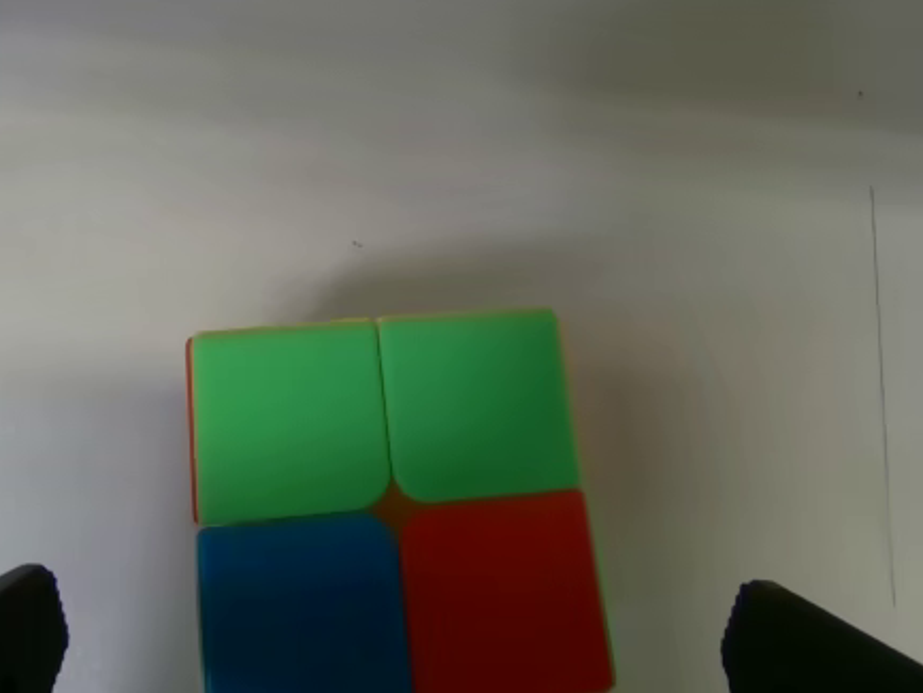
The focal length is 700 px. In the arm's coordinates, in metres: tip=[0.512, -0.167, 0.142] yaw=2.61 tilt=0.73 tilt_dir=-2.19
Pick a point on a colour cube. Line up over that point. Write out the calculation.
Colour cube: pixel (397, 512)
Going straight down, the gripper lands at: (397, 585)
Gap right in the image ≈ -0.001 m
Gap up in the image ≈ 0.010 m
Image right, in the arm's axes = (cos(yaw), sin(yaw)) = (cos(2.61), sin(2.61)) = (-0.862, 0.507)
Image up, in the arm's axes = (-sin(yaw), cos(yaw)) = (-0.507, -0.862)
Move = gap right * image right + gap up * image up = -0.001 * (-0.862, 0.507) + 0.010 * (-0.507, -0.862) = (-0.004, -0.009) m
Target = tip + move = (0.512, -0.167) + (-0.004, -0.009) = (0.508, -0.176) m
Distance to move = sqrt((-0.004)^2 + (-0.009)^2) = 0.010 m
Already lined up (within 0.02 m)? 0.010 < 0.02, so yes
